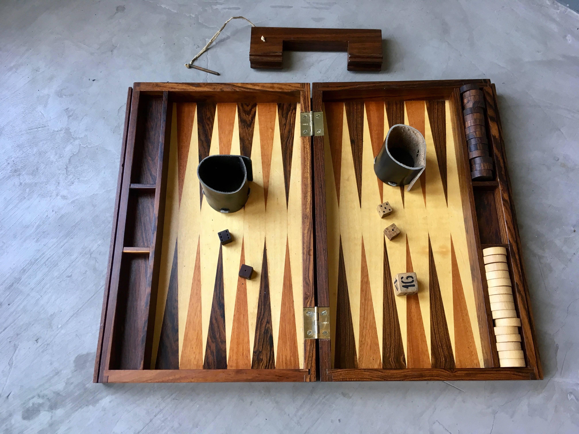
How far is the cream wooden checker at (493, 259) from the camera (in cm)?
50.8
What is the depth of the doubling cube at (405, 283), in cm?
50.6
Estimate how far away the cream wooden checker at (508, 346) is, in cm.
48.0
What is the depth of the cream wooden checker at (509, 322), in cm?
48.8
